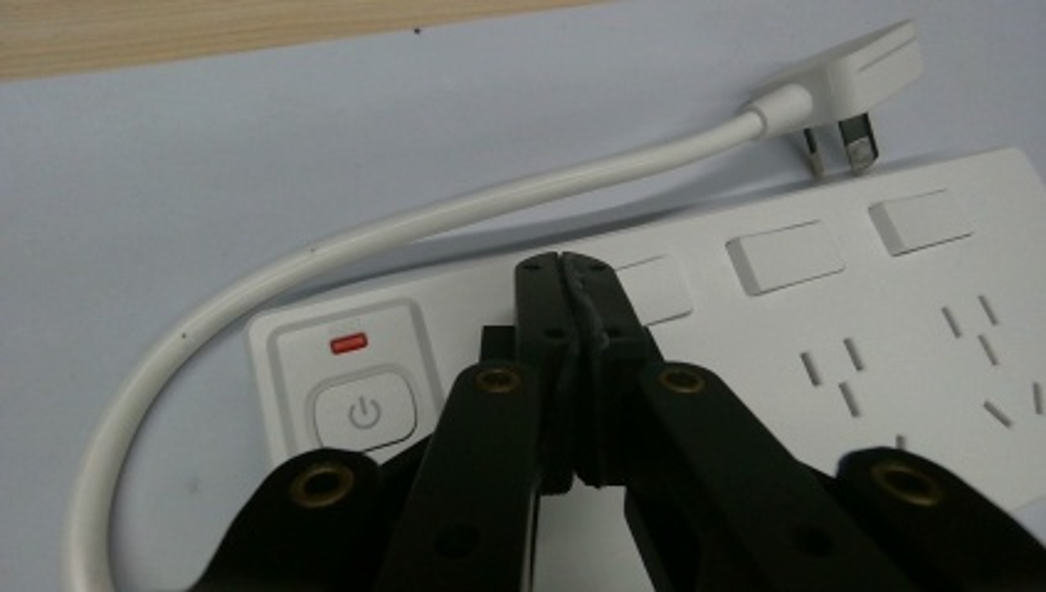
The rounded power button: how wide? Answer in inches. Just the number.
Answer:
0.7
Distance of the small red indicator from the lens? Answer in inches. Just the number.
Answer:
4.0
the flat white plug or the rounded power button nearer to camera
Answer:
rounded power button
